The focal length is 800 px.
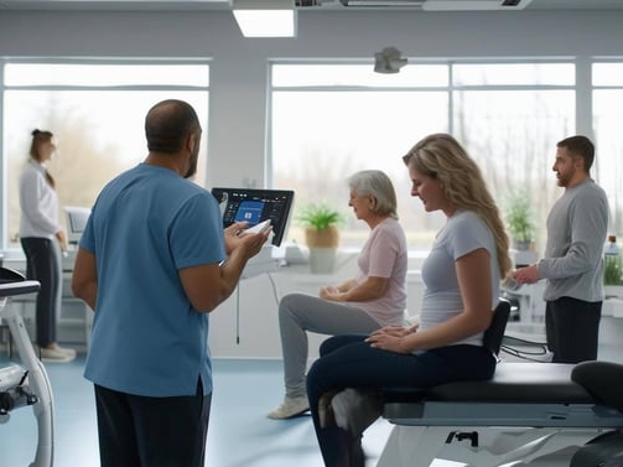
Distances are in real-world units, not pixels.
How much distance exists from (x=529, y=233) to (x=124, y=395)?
4.83 metres

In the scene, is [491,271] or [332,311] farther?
[332,311]

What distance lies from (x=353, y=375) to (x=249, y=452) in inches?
50.6

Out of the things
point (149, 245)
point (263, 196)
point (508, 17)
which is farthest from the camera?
point (508, 17)

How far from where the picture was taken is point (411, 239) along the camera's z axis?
265 inches

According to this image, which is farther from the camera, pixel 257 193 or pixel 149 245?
pixel 257 193

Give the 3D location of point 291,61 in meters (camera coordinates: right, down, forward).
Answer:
(-0.16, -1.43, 6.60)

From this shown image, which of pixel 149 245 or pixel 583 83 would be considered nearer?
pixel 149 245

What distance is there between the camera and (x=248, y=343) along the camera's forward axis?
250 inches

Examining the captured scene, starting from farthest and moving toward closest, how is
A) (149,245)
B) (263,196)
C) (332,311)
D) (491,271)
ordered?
1. (332,311)
2. (263,196)
3. (491,271)
4. (149,245)

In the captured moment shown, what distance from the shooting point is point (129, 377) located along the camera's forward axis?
6.25 feet

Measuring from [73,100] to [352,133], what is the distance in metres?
2.37

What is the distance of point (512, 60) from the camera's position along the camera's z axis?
6558 mm

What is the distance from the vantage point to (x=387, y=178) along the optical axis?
3908 mm

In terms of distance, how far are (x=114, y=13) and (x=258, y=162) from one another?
170 centimetres

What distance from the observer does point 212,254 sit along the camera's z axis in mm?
1900

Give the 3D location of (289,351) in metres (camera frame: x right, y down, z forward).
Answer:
(-0.11, 0.61, 4.10)

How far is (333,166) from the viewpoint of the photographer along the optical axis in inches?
265

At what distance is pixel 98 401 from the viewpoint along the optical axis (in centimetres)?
200

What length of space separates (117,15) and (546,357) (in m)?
4.57

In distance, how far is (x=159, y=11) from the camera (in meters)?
6.43

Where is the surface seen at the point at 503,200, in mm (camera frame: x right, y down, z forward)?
(1575, -274, 6553)

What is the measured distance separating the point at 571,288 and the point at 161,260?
2120 millimetres
